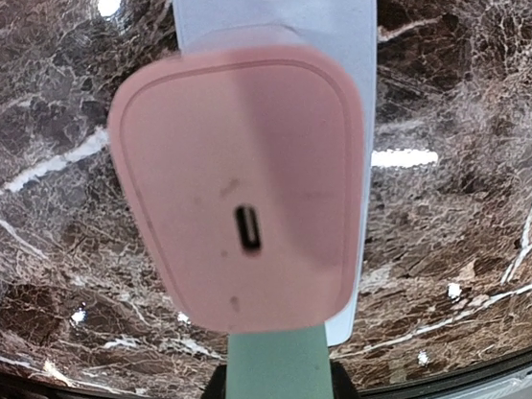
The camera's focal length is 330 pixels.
Could you tell me the width of the pink charger located at (238, 143)?
Answer: Something like 2.7 centimetres.
How much distance separates the camera from the pink charger located at (238, 143)?
Answer: Maybe 3.2 centimetres.
